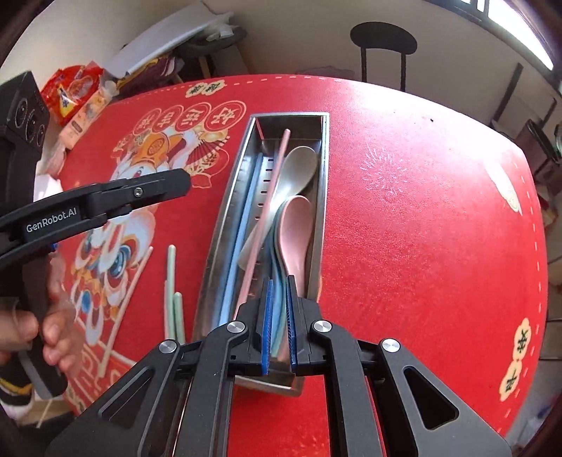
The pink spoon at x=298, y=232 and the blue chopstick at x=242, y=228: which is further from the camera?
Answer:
the blue chopstick
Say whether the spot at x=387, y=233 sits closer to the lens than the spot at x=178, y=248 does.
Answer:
yes
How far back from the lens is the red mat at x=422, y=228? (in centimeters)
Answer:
approximately 19.6 centimetres
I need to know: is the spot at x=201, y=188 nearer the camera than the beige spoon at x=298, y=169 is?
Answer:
no
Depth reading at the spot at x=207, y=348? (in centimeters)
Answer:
approximately 6.5 centimetres
